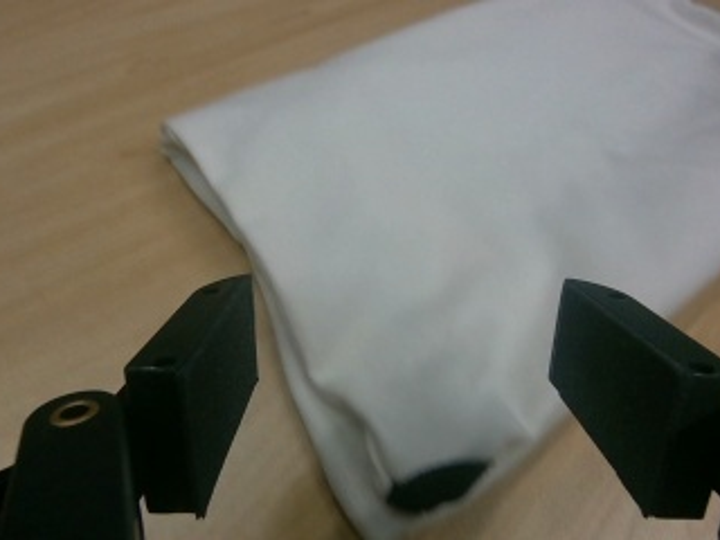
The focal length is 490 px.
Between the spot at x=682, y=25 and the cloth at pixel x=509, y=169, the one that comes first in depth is the cloth at pixel x=509, y=169.
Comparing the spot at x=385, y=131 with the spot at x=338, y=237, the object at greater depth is the spot at x=385, y=131.
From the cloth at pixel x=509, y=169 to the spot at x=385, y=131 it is 2.2 inches.
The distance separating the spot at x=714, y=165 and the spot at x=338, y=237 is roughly 7.2 inches.
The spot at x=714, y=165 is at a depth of 8.9 inches.
